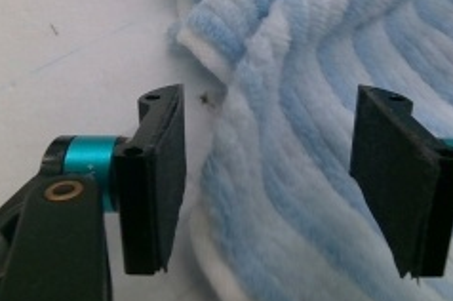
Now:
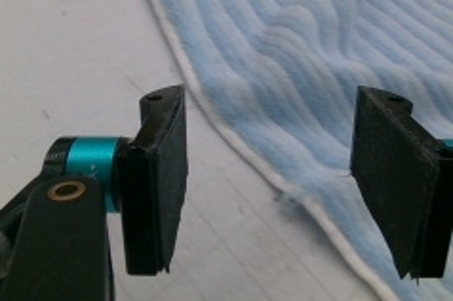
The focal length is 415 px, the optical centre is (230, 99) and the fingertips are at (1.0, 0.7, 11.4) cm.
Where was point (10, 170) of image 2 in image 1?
[8, 102]
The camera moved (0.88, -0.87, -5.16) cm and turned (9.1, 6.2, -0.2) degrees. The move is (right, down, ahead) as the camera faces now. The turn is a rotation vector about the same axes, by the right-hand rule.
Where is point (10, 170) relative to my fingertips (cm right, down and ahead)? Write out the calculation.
Same point in image 1: (8, 102)
Lens distortion: small
Without the rotation = (8, 102) rotated by (-9.1, -6.2, 0.2) degrees = (-58, 170)
Parallax in x = -58 - 10 = -68 px
Pixels from centre = -58 - 230 = -288 px
Depth = (focal length * move right - pixels from centre * move ahead) / parallax = (415 * 0.88 - (-288) * (-5.16)) / (-68) = (365.2 - 1486.08) / (-68) = -1120.88 / (-68) = 16.5 cm
Right of the camera = (x - centre x) * depth / focal length = (10 - 230) * 16.5 / 415 = -8.7 cm
Down from the camera = (y - centre y) * depth / focal length = (170 - 99) * 16.5 / 415 = 2.8 cm
From the fingertips = (right, down, depth) - fingertips = (-8.7, 2.8, 16.5) - (1.0, 0.7, 11.4) = (-9.7, 2.1, 5.1) cm
Would closing now pinch that exact spot? no
